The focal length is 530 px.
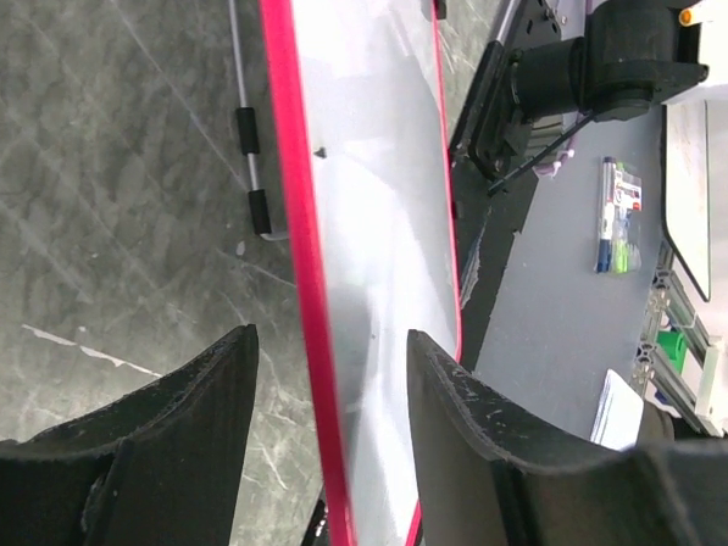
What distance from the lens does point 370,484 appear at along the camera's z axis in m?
0.142

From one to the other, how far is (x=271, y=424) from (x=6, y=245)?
0.181m

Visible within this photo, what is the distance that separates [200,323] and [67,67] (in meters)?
0.144

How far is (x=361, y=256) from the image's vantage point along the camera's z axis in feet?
0.500

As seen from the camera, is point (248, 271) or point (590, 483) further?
point (248, 271)

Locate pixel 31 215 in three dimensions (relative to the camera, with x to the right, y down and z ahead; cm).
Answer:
(-15.2, -2.6, 23.6)

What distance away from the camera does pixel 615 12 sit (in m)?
0.398

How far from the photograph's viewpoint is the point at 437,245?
0.870 ft

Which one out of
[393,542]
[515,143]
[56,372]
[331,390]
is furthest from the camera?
[515,143]

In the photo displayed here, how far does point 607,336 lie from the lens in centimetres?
68.8

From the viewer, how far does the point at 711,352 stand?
0.989m

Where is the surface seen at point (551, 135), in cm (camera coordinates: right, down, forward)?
(19.0, -13.9, 53.6)

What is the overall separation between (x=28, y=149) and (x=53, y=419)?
0.417 feet

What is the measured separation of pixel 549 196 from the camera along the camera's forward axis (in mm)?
560

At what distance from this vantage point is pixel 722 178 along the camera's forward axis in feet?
3.992

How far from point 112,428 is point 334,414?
0.058 m

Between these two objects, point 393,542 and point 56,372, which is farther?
point 56,372

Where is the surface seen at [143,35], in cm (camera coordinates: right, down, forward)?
(-11.3, -12.2, 26.7)

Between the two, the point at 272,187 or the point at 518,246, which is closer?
the point at 272,187

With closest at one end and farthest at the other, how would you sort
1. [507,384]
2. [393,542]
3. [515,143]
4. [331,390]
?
1. [331,390]
2. [393,542]
3. [515,143]
4. [507,384]

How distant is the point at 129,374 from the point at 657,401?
85.3cm

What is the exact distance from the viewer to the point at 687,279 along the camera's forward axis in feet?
2.765

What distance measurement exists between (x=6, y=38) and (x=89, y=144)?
54 mm
